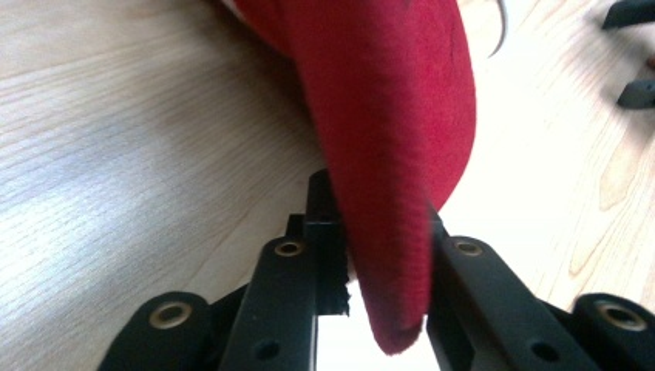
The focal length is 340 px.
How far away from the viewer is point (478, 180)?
0.574 ft

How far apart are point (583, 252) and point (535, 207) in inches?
1.53

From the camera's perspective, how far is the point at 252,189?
0.130 meters

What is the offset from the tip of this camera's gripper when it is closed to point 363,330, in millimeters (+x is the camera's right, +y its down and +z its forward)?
(3, 50, 8)

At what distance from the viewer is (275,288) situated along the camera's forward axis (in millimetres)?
62

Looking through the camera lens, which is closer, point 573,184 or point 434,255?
point 434,255

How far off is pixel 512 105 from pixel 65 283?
0.766 feet

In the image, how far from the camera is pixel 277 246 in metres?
0.075

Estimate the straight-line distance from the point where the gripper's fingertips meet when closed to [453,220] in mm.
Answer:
72

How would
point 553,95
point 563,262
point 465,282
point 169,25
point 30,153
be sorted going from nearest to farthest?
point 465,282
point 30,153
point 169,25
point 563,262
point 553,95

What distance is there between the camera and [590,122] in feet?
0.767

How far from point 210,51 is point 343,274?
0.112 meters

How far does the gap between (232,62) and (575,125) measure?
0.737 feet

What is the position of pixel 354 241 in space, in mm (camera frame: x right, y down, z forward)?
(7, 14, 82)

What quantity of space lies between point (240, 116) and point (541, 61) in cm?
22.1

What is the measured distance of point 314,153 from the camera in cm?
14.5

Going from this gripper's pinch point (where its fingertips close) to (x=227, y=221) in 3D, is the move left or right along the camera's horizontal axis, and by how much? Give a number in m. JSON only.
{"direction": "left", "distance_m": 0.046}

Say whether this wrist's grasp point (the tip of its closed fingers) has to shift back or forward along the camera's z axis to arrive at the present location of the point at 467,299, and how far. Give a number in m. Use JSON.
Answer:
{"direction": "back", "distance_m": 0.051}

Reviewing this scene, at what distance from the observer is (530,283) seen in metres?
0.165

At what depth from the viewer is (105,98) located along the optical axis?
0.120m

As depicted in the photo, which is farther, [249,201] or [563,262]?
[563,262]

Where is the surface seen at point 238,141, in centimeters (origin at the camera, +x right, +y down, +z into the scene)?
(-3.5, -1.8, 13.4)

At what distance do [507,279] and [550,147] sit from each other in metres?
0.182

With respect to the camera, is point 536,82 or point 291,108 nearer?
point 291,108

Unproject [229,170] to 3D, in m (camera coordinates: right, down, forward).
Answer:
(-0.038, -0.006, 0.128)

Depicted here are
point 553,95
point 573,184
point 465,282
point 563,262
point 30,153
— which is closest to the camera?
point 465,282

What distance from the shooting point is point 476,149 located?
0.182m
